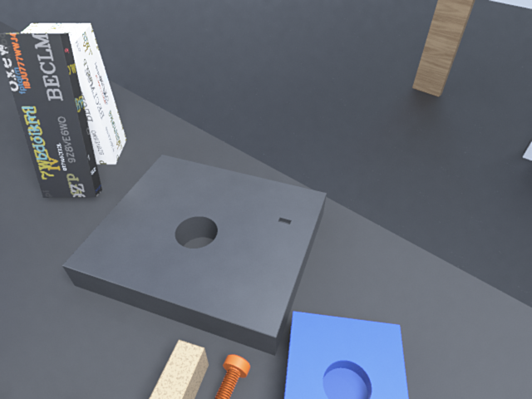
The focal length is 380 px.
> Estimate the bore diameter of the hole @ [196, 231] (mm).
38
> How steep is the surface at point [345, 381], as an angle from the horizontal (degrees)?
0
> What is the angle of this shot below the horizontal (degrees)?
44
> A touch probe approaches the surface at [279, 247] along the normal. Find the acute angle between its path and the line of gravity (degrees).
0
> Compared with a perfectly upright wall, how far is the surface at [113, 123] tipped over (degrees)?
0
